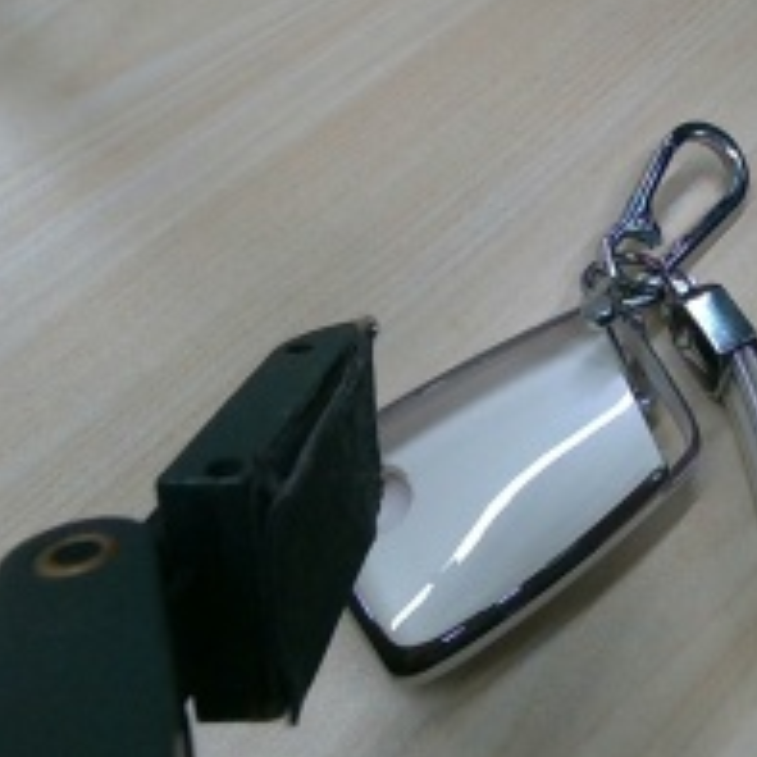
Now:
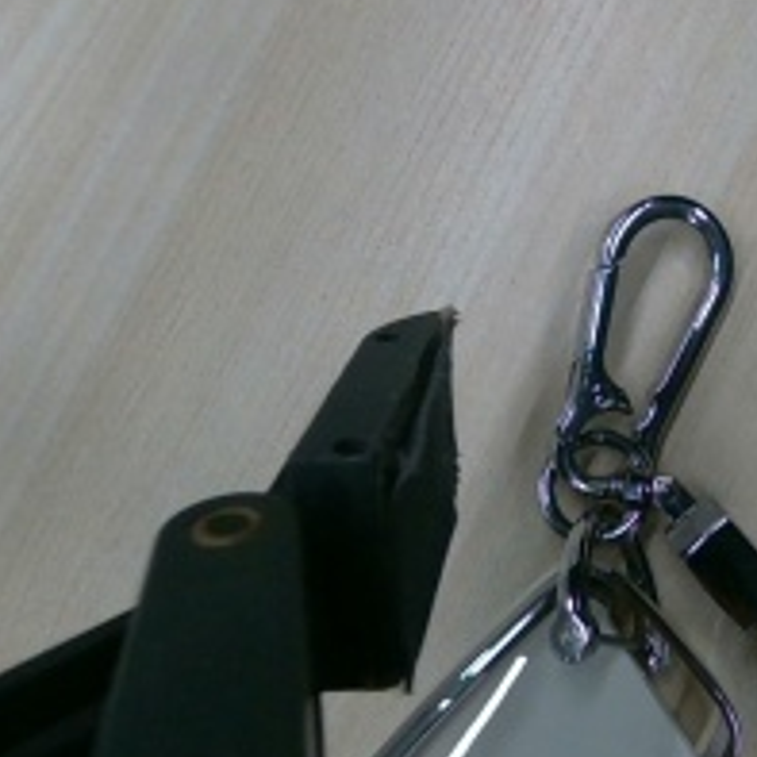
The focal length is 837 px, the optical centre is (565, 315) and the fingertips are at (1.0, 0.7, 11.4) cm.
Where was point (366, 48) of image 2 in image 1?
[531, 34]
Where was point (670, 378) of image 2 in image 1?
[692, 237]
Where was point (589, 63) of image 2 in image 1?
[673, 72]
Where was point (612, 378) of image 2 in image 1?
[652, 219]
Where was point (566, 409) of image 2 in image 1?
[616, 223]
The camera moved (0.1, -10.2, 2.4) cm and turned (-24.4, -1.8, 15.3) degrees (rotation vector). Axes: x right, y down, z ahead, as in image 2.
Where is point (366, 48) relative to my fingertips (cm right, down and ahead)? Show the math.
Match in image 1: (531, 34)
Lens distortion: small
Corrected for the turn = (531, 34) rotated by (24.4, 1.8, -15.3) degrees = (401, -433)
Parallax in y = -433 − 48 = -481 px
Pixels from centre = -433 − 315 = -748 px
Depth = (focal length × move down − pixels from centre × move ahead) ÷ parallax = (837 × (-10.2) − (-748) × 2.4) ÷ (-481) = (-8537.4 − (-1795.2)) ÷ (-481) = -6742.2 ÷ (-481) = 14.0 cm
Right of the camera = (x − centre x) × depth ÷ focal length = (366 − 565) × 14.0 ÷ 837 = -3.3 cm
Down from the camera = (y − centre y) × depth ÷ focal length = (48 − 315) × 14.0 ÷ 837 = -4.5 cm
Offset = (right, down, depth) − fingertips = (-3.3, -4.5, 14.0) − (1.0, 0.7, 11.4) = (-4.3, -5.2, 2.6) cm
Would closing now pinch that exact spot? no
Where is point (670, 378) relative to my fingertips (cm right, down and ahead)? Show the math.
Match in image 1: (692, 237)
Lens distortion: small
Corrected for the turn = (692, 237) rotated by (24.4, 1.8, -15.3) degrees = (659, -202)
Parallax in y = -202 − 378 = -580 px
Pixels from centre = -202 − 315 = -517 px
Depth = (focal length × move down − pixels from centre × move ahead) ÷ parallax = (837 × (-10.2) − (-517) × 2.4) ÷ (-580) = (-8537.4 − (-1240.8)) ÷ (-580) = -7296.6 ÷ (-580) = 12.6 cm
Right of the camera = (x − centre x) × depth ÷ focal length = (670 − 565) × 12.6 ÷ 837 = 1.6 cm
Down from the camera = (y − centre y) × depth ÷ focal length = (378 − 315) × 12.6 ÷ 837 = 0.9 cm
Offset = (right, down, depth) − fingertips = (1.6, 0.9, 12.6) − (1.0, 0.7, 11.4) = (0.6, 0.2, 1.2) cm
Would closing now pinch that exact spot? maybe
